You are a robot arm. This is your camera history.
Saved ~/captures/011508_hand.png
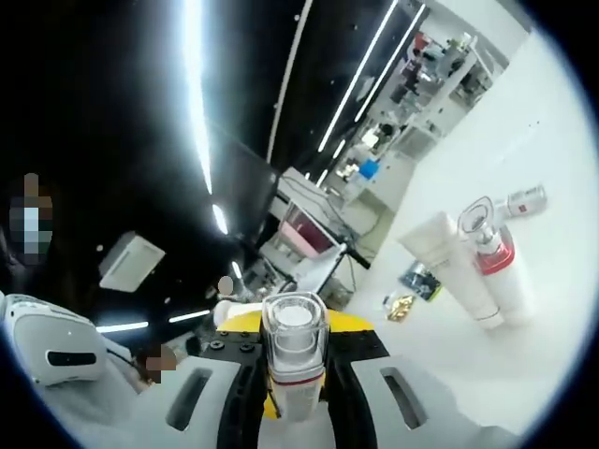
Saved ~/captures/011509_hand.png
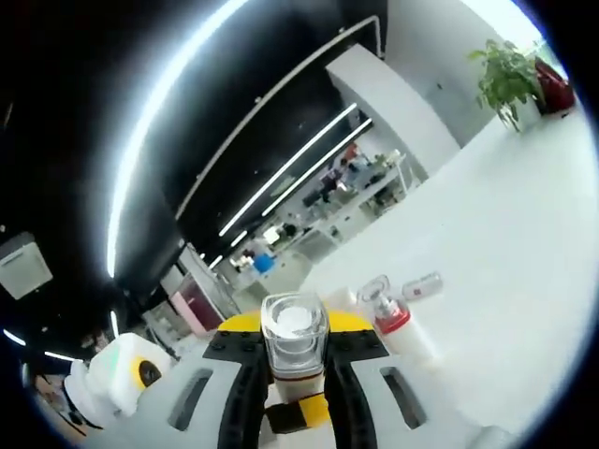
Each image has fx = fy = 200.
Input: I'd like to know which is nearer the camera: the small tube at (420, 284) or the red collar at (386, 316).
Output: The nearer one is the red collar.
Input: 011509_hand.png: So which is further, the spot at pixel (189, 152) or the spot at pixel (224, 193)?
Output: The spot at pixel (224, 193) sits farther back.
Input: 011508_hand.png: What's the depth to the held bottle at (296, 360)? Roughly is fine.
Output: 80 mm or so.
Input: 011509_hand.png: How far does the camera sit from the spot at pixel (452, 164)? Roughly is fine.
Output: It's about 764 mm away.
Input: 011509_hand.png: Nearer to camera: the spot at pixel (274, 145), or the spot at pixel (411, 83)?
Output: Pretty sure it's the spot at pixel (411, 83).
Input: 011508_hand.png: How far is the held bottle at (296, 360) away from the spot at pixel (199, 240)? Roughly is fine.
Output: It's about 4027 mm.
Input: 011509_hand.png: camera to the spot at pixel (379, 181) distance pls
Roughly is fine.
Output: 2749 mm from the camera.
